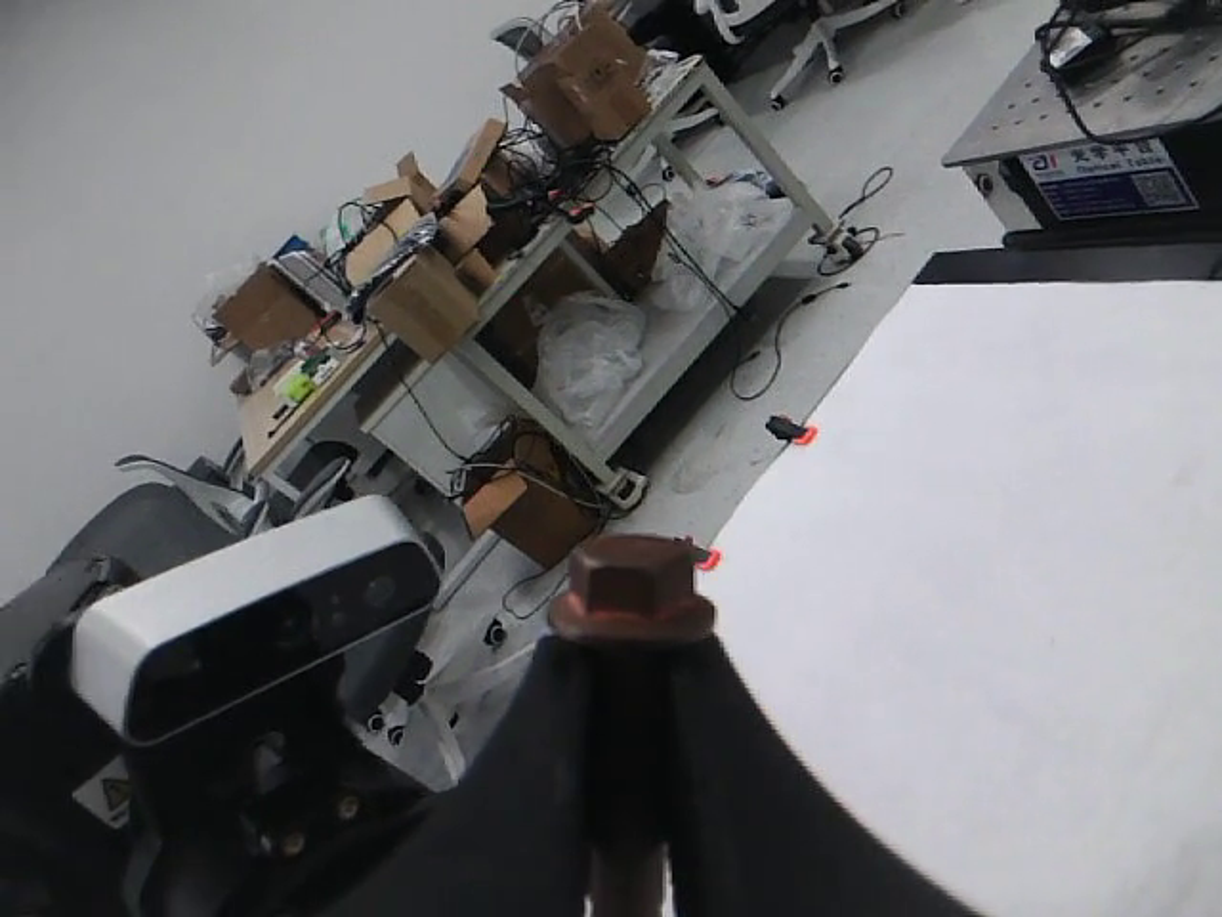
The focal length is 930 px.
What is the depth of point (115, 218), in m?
4.099
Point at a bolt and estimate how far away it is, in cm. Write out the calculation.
Pixel: (634, 581)
Endpoints: (631, 640), (634, 535)
Size in pixels = √((634 − 631)² + (640 − 535)²) = 105 px
Physical size ≈ 1.2 cm
Depth = focal length × physical size / size in pixels = 930 × 1.2 / 105 = 10.6 cm
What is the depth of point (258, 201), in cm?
433.9
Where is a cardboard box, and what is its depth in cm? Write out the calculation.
Pixel: (426, 304)
Endpoints: (396, 274), (464, 335)
Size in pixels = √((464 − 396)² + (335 − 274)²) = 91 px
Physical size ≈ 22.7 cm
Depth = focal length × physical size / size in pixels = 930 × 22.7 / 91 = 232.0 cm
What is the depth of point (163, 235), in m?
4.184
